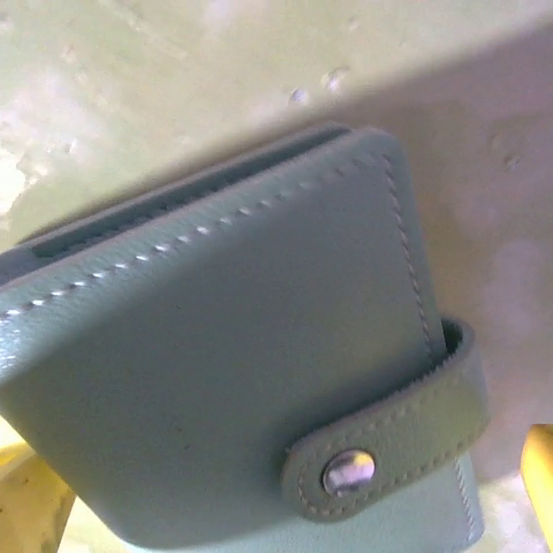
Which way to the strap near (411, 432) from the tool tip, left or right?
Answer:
Right.
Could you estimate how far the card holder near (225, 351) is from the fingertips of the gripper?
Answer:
3.9 cm.
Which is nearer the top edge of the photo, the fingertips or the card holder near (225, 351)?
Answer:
The card holder near (225, 351).
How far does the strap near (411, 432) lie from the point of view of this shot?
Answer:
7.5 cm.
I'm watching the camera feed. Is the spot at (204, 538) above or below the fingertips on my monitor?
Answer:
Below.
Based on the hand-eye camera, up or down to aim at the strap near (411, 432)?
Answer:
Up.
